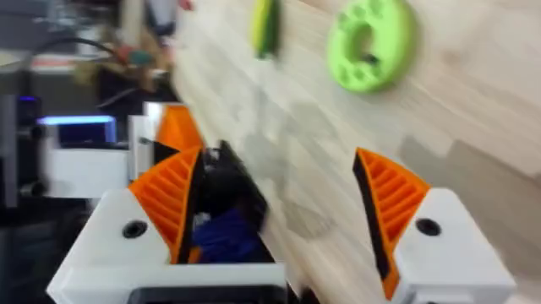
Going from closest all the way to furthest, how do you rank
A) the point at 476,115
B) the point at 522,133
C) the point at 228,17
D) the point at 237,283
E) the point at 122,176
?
the point at 237,283 < the point at 522,133 < the point at 476,115 < the point at 122,176 < the point at 228,17

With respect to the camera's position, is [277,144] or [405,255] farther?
[277,144]

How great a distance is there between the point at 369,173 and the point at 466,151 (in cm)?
10.6

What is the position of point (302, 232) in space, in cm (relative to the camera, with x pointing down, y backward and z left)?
(11.1, -40.3, -3.7)

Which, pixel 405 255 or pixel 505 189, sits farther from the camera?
pixel 505 189

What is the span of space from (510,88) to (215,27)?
53.4cm

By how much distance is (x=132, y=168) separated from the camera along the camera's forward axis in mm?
345

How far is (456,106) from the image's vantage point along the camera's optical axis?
220 mm

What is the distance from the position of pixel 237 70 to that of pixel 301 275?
1.131 ft

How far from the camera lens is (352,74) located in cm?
27.3

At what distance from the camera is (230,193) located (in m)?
0.52

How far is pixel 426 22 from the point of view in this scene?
0.23 m

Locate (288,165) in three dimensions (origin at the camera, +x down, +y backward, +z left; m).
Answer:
(0.024, -0.419, -0.020)

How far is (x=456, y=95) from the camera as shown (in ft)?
0.72

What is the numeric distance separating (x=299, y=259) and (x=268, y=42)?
293 millimetres

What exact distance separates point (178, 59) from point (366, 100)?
0.70m

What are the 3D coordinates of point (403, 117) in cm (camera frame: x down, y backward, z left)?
(-2.5, -25.9, -10.8)

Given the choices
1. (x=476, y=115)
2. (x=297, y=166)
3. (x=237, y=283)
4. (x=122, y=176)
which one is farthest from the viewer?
(x=297, y=166)

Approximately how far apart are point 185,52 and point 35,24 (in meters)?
1.97

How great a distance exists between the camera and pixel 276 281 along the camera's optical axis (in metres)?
0.10

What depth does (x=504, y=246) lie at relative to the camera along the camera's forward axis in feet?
0.66

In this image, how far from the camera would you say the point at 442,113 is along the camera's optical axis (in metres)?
0.23

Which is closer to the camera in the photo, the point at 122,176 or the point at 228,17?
the point at 122,176
